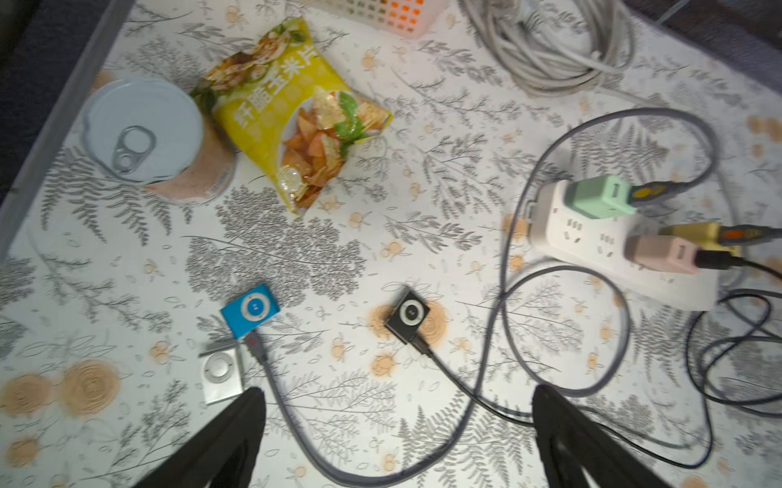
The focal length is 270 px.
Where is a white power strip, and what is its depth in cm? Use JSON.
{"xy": [576, 239], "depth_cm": 29.0}
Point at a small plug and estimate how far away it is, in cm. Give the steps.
Pixel: (661, 253)
Opposite edges: (660, 271), (664, 236)
Span in pixels = sqrt((664 - 660)^2 + (271 - 236)^2) = 35 px
Physical span: about 3.5 cm
Depth = focal length * physical span / span in pixels = 270 * 3.5 / 35 = 27.0 cm
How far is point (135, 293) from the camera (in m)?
0.23
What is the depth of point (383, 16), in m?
0.28
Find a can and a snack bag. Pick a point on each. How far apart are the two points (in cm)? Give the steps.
Can: at (150, 138), depth: about 19.1 cm
Snack bag: at (281, 102), depth: about 22.9 cm
Difference in the image plane: about 8.6 cm
Depth difference = 22.9 - 19.1 = 3.8 cm
Total distance = sqrt(difference in the image plane^2 + depth difference^2) = sqrt(8.6^2 + 3.8^2) = 9.4 cm
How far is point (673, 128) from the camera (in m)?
0.37
